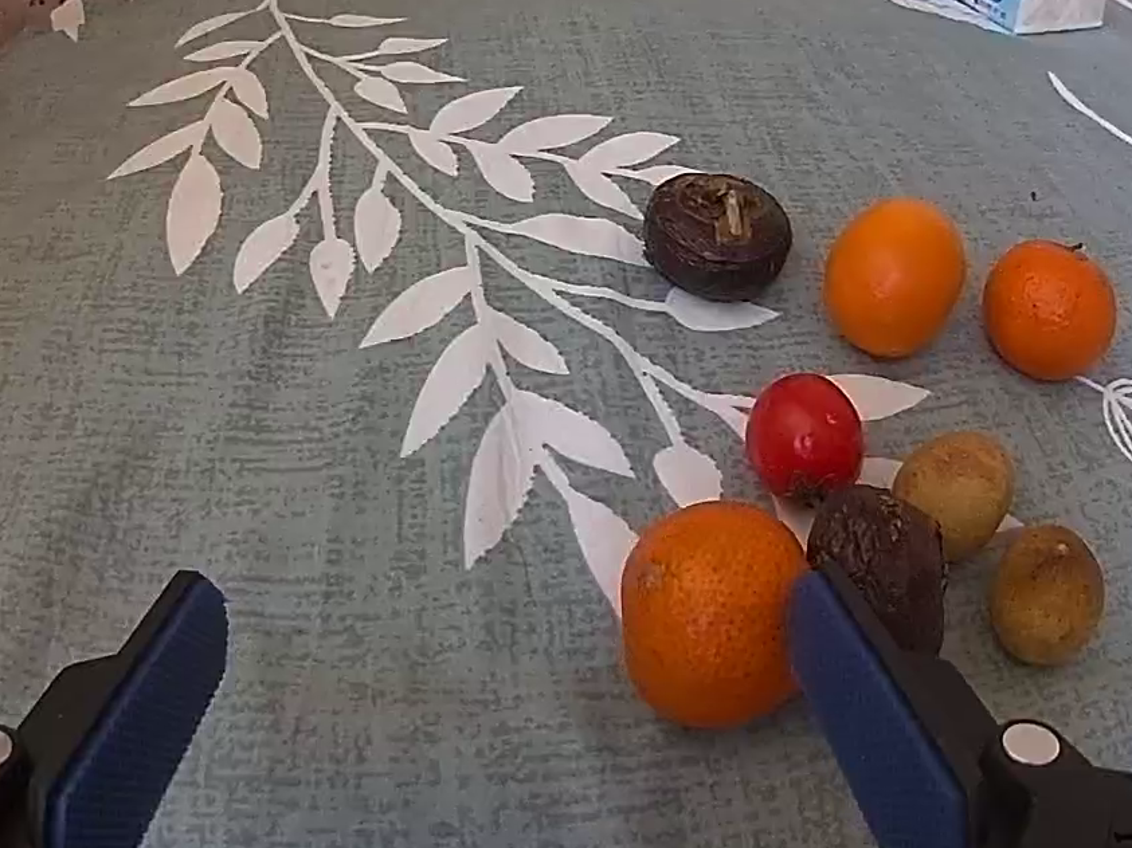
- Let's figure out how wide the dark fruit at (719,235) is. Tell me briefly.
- Around 3.7 cm, I'd say.
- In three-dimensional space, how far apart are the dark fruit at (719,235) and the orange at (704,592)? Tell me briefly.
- Roughly 10.7 cm in a straight line.
